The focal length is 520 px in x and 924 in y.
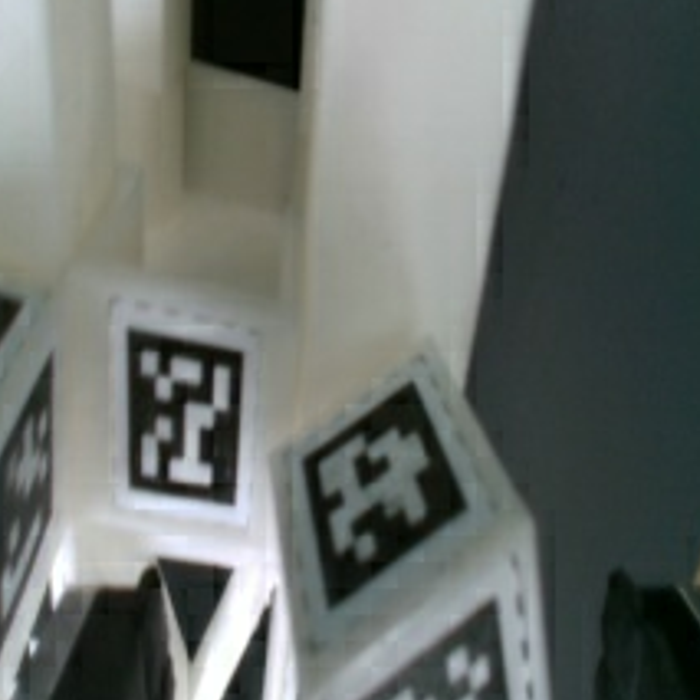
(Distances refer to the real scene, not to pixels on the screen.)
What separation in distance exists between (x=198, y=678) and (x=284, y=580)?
67mm

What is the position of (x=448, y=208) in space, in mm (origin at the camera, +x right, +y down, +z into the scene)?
(17, -14, 90)

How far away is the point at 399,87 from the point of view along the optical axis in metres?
0.085

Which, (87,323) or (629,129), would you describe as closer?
(87,323)

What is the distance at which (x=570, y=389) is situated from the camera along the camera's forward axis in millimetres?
219

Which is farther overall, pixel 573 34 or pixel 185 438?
pixel 573 34

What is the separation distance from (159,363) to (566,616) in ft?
0.732

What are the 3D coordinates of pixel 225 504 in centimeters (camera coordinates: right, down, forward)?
(-2.5, 1.7, 10.4)

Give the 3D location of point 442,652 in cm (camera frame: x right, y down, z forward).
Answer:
(1.2, 2.2, 6.7)

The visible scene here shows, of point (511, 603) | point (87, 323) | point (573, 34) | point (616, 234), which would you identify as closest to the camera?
point (511, 603)

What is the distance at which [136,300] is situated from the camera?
0.091m

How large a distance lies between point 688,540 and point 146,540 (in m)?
0.248

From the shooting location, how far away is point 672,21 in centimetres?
18.2

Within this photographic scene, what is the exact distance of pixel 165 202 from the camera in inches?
6.63

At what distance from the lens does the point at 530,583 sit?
0.224ft

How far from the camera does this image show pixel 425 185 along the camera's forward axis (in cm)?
8.9

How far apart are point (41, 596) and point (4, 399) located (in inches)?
1.06

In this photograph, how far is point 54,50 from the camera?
0.079 m

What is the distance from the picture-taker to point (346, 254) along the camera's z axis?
0.300ft

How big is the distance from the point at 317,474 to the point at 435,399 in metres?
0.020

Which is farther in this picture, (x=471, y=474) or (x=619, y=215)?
(x=619, y=215)

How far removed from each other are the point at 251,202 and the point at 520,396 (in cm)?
11.9

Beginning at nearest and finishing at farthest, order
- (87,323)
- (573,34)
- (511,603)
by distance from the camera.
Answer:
(511,603) → (87,323) → (573,34)
